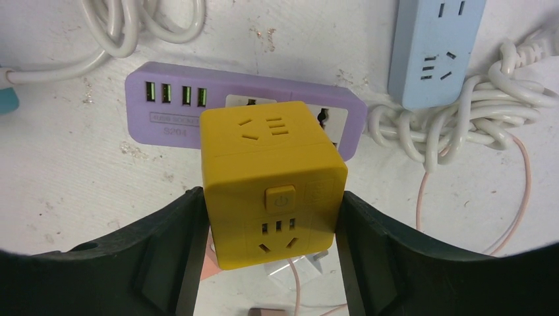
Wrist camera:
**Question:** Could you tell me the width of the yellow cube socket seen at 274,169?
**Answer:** Just about 5.6 centimeters.

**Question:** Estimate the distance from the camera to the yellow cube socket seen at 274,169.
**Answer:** Roughly 11.2 centimeters from the viewpoint.

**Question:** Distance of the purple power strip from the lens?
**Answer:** 17.7 centimeters, roughly.

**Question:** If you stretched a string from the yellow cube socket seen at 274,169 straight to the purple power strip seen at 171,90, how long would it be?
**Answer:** Best guess: 10.2 centimeters.

